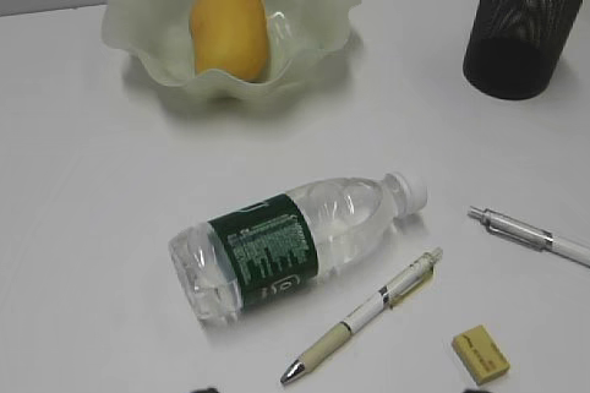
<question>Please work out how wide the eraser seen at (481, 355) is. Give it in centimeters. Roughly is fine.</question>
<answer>Approximately 2 cm.</answer>
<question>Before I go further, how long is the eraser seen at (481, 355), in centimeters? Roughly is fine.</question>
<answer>Estimated 3 cm.</answer>
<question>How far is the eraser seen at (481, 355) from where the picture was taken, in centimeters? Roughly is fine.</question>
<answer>The camera is 37 cm from the eraser seen at (481, 355).</answer>
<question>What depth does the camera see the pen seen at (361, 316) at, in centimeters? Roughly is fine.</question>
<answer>Estimated at 39 cm.</answer>
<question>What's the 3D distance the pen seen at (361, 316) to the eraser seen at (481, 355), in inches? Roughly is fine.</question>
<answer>roughly 3 in</answer>
